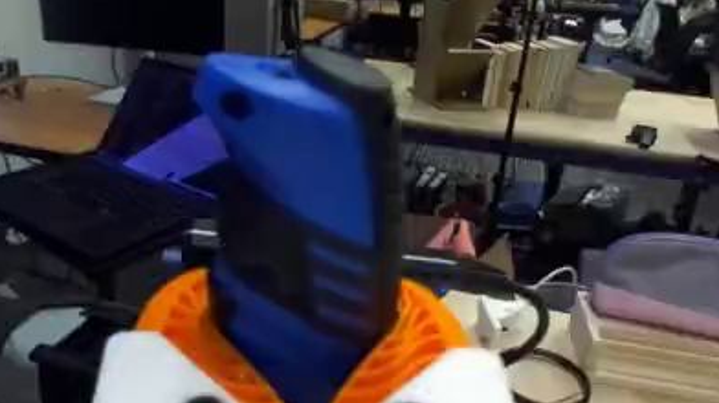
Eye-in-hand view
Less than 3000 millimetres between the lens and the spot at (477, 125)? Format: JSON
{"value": true}
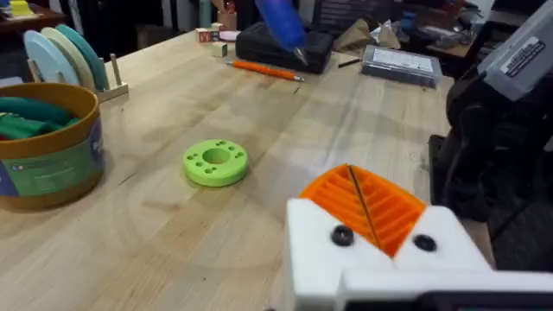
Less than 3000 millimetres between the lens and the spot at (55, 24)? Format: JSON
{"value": true}
